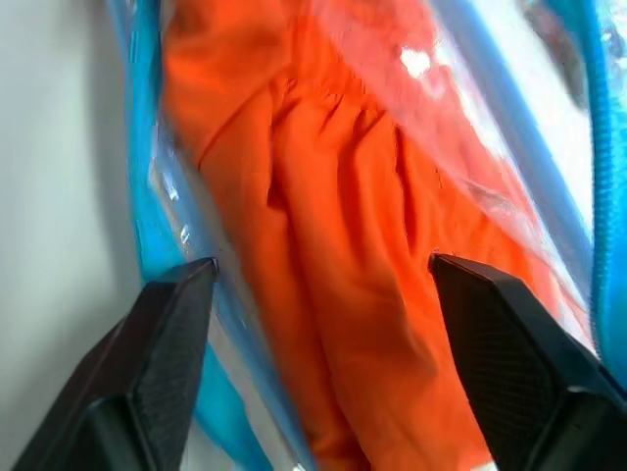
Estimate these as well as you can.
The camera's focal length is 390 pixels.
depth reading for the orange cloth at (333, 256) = 10.1 centimetres
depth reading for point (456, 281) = 8.8 centimetres
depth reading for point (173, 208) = 9.8 centimetres
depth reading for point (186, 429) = 7.4 centimetres
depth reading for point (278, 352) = 9.8 centimetres
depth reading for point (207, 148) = 9.8 centimetres
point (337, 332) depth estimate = 9.8 centimetres
